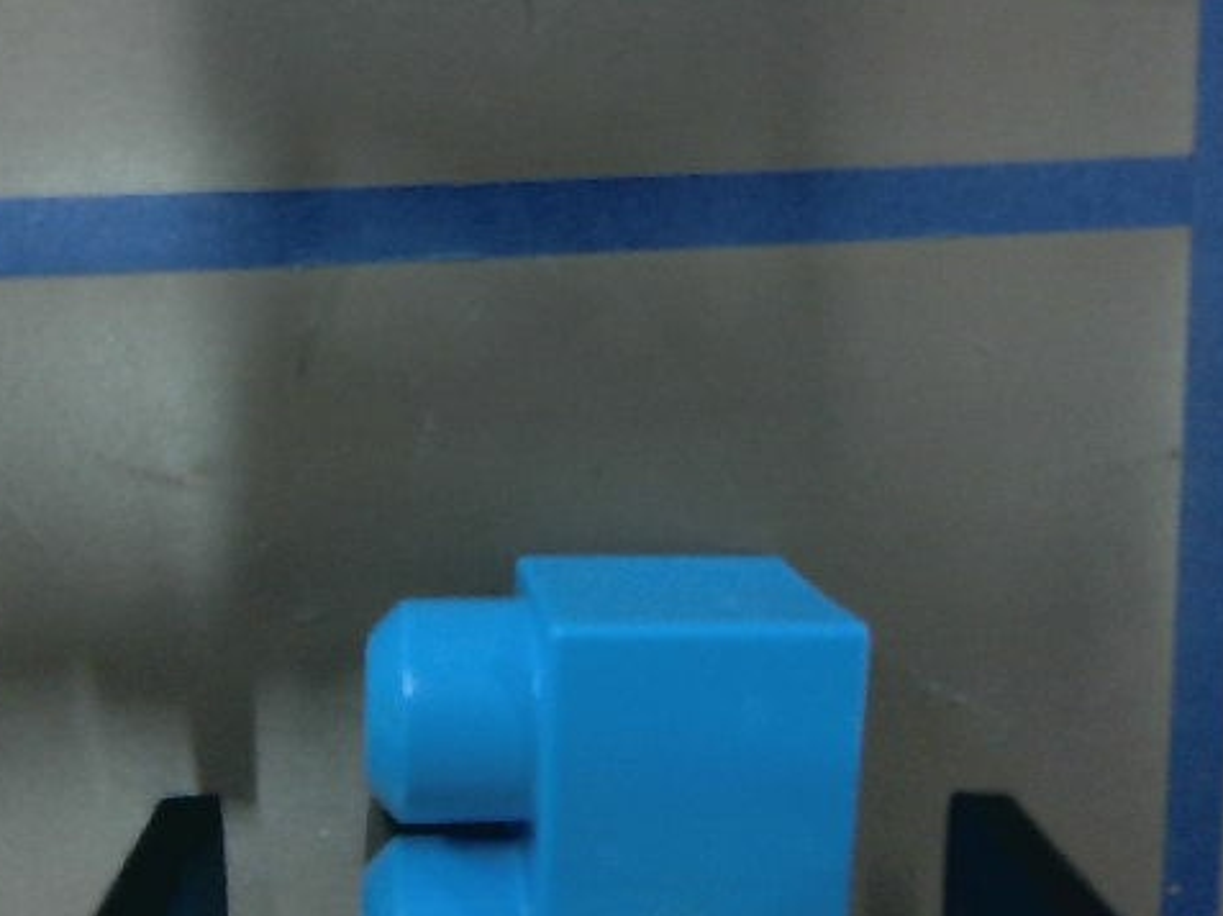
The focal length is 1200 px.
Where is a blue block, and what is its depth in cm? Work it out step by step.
Location: (644, 722)
Endpoints: (370, 777), (857, 777)
Apparent size = 857 - 370 = 487 px
True size: about 5.4 cm
Distance from the camera = focal length * true size / apparent size = 1200 * 5.4 / 487 = 13.3 cm
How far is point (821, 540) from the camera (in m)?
0.170
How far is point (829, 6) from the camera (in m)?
0.159
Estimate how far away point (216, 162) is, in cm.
15.2
